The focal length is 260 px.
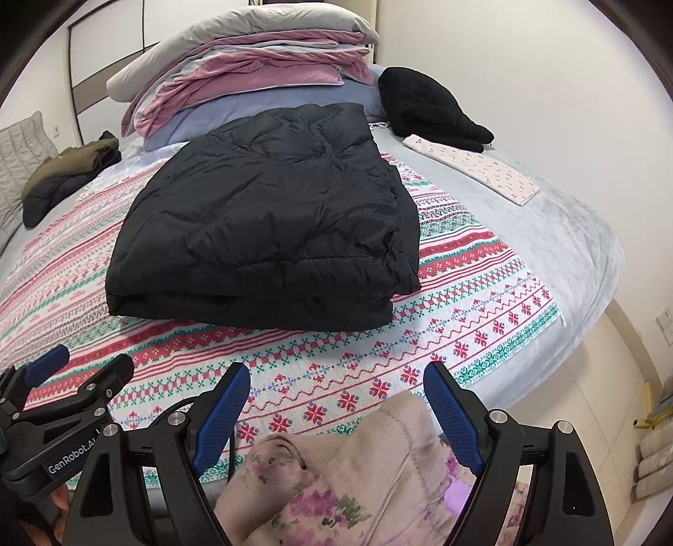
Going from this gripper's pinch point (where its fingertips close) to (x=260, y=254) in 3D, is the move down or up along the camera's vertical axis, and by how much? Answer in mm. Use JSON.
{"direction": "up", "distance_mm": 63}

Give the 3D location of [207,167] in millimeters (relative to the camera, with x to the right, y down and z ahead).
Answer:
(-132, -127, 220)

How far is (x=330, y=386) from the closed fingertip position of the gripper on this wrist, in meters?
0.088

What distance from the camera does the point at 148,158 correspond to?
62.8 cm

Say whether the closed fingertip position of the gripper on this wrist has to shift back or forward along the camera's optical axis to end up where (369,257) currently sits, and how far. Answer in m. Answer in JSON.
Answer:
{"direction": "forward", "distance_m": 0.054}

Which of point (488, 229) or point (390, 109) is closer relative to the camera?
point (488, 229)

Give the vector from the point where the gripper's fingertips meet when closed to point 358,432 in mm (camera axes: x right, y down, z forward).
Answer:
(12, 50, 14)

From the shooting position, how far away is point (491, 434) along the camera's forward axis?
6.6 cm

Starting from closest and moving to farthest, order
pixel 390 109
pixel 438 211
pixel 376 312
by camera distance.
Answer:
pixel 376 312 → pixel 438 211 → pixel 390 109

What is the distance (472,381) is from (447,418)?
0.492ft

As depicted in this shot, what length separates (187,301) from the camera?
207 mm

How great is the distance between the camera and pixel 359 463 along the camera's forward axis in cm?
12.8

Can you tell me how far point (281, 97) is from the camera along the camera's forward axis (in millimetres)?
638

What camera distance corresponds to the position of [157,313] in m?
0.215

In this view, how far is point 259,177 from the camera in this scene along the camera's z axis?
20.8cm

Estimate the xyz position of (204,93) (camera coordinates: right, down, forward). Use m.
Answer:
(-0.424, -0.636, 0.569)

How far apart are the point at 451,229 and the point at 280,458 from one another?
35.7 centimetres

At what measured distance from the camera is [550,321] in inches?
9.71

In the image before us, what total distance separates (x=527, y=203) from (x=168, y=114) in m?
1.050

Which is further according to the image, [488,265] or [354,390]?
[488,265]

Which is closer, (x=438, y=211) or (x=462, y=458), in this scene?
(x=462, y=458)

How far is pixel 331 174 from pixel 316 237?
0.077m

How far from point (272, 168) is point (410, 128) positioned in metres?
0.565

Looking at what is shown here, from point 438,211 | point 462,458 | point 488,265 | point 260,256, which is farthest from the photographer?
point 438,211

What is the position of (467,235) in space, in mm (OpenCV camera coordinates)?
(190, -83, 339)

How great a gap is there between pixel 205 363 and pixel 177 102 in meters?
0.854

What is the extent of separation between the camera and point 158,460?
0.167ft
